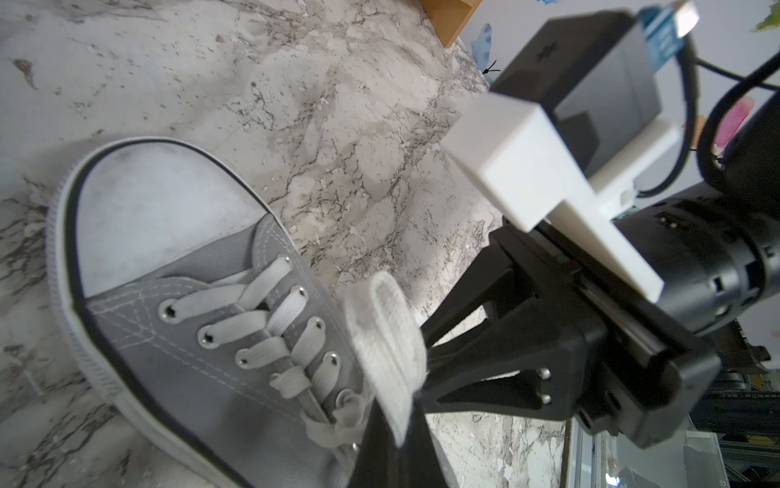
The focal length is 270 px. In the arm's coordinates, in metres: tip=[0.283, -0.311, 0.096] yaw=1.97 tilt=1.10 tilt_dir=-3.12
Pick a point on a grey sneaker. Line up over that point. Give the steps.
Grey sneaker: pixel (201, 322)
Spot straight below the gripper: (354, 405)
Gap right in the image ≈ -0.062 m
Gap up in the image ≈ 0.026 m
Image right, in the arm's axes = (cos(yaw), sin(yaw)) = (cos(1.97), sin(1.97)) = (-0.389, 0.921)
Image up, in the arm's axes = (-sin(yaw), cos(yaw)) = (-0.921, -0.389)
Move = gap right · image right + gap up · image up = -0.062 · (-0.389, 0.921) + 0.026 · (-0.921, -0.389) = (0.000, -0.067) m
New position = tip + move = (0.283, -0.311) + (0.000, -0.067) = (0.283, -0.378) m
Distance to move = √(0.000² + (-0.067)²) = 0.067 m
Lined up already (within 0.02 m)? 0.067 ≥ 0.02, so no
